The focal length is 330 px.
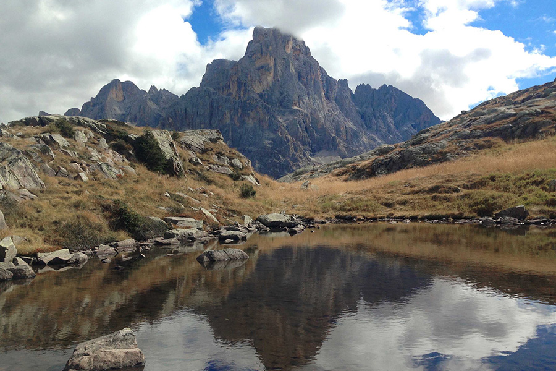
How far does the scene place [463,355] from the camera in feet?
27.3

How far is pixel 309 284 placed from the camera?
1499 centimetres

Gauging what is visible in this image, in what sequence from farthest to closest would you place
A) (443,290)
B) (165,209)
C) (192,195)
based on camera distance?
(192,195) → (165,209) → (443,290)

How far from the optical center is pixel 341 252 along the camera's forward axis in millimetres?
22516

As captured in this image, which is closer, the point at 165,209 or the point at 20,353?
the point at 20,353

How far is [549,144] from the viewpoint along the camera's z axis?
53.3 m

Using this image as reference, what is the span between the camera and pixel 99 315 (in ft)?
37.7

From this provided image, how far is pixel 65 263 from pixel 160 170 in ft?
94.2

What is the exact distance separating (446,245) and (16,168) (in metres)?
33.9

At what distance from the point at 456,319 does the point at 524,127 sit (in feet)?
248

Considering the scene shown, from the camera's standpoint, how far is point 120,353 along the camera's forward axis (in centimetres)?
818

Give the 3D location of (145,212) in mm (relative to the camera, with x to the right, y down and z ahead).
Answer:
(-12551, 2545, 31719)

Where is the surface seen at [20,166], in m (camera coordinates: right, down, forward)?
(-21.38, -1.61, 27.77)

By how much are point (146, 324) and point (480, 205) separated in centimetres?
3952

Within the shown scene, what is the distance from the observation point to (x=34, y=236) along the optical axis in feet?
71.3

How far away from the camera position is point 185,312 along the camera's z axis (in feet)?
39.0

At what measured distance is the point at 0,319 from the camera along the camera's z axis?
11.4 m

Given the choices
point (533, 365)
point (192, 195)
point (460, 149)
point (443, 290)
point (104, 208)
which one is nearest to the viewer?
point (533, 365)

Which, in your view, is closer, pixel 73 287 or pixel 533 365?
pixel 533 365

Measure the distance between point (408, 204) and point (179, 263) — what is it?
3478cm

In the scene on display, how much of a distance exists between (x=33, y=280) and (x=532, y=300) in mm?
21603

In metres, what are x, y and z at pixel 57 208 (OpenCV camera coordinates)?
(-16.80, 1.72, 25.55)

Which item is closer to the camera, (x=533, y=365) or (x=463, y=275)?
(x=533, y=365)
